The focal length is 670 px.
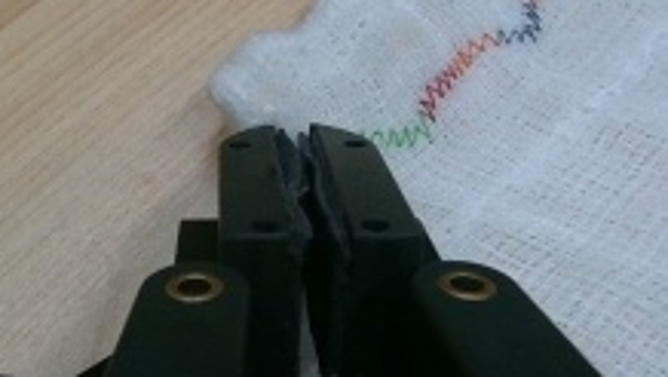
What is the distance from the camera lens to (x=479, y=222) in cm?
10.5

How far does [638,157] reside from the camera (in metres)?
0.13

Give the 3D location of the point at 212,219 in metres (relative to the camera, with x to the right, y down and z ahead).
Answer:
(-0.019, 0.005, 0.104)

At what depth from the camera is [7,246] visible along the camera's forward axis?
103 millimetres

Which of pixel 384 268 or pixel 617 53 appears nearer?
pixel 384 268

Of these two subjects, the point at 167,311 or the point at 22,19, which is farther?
the point at 22,19

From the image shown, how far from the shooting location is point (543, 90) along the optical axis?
13.5 centimetres

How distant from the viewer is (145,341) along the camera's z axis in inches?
2.56

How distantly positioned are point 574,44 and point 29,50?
109mm

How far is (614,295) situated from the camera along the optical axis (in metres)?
0.11

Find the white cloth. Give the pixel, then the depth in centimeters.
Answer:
(654, 142), 13.4 centimeters

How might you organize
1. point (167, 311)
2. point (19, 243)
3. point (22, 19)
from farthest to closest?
point (22, 19) → point (19, 243) → point (167, 311)

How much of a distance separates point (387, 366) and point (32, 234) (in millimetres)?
62

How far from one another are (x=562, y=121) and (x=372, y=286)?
0.205ft

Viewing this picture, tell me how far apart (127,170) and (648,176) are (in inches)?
3.73

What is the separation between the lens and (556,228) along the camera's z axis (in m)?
0.11

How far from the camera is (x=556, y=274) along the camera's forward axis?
10.2 cm

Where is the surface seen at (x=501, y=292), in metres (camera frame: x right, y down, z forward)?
(0.018, 0.012, 0.077)
